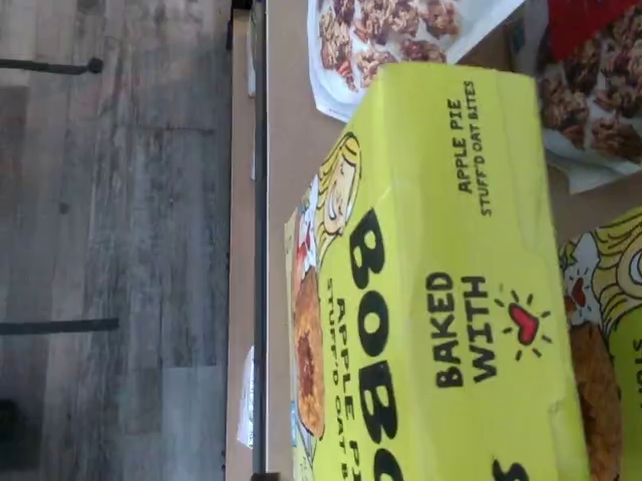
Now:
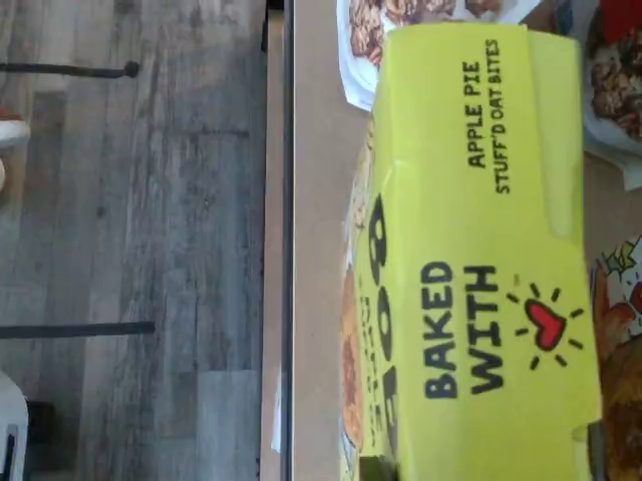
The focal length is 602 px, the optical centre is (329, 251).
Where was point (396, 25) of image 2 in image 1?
[364, 42]
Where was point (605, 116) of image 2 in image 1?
[553, 127]
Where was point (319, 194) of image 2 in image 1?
[291, 196]
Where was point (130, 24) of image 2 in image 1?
[94, 20]
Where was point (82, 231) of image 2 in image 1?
[44, 228]
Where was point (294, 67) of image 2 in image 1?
[267, 75]
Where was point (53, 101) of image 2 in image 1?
[14, 96]
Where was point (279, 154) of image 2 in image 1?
[244, 152]
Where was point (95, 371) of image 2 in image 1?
[59, 368]
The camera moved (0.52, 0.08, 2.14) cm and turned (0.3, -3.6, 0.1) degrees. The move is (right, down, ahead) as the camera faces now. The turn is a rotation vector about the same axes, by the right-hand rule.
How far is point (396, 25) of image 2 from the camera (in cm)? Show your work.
Same point in image 1: (364, 42)
Lens distortion: small
Without the rotation = (364, 42) rotated by (-0.3, 3.6, -0.1) degrees = (402, 44)
Parallax in y = 44 − 25 = 19 px
Pixels from centre = 44 − 251 = -207 px
Depth = (focal length × move down − pixels from centre × move ahead) ÷ parallax = (602 × 0.08 − (-207) × 2.14) ÷ 19 = (48.16 − (-442.98)) ÷ 19 = 491.14 ÷ 19 = 25.8 cm
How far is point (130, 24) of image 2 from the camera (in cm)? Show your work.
Same point in image 1: (94, 20)
Lens distortion: small
Without the rotation = (94, 20) rotated by (-0.3, 3.6, -0.1) degrees = (137, 29)
Parallax in x = 137 − 130 = 7 px, too small to triangulate
Estimated depth ≈ 113.1 cm
